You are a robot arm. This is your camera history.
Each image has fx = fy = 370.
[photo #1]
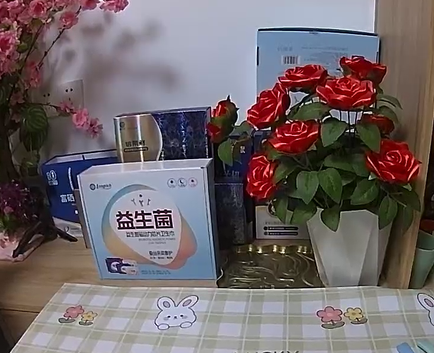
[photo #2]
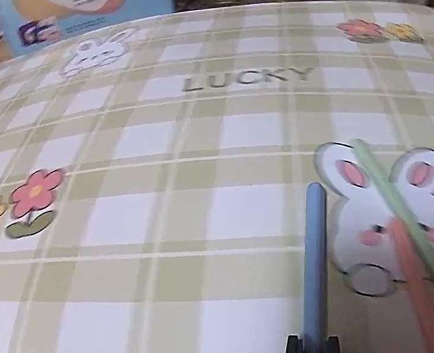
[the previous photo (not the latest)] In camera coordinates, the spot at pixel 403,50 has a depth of 0.585 m.
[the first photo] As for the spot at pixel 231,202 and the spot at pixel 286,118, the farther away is the spot at pixel 231,202.
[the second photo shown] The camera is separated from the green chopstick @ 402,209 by 0.156 m.
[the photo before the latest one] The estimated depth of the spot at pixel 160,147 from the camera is 0.793 m.
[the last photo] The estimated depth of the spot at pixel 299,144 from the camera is 0.199 m.
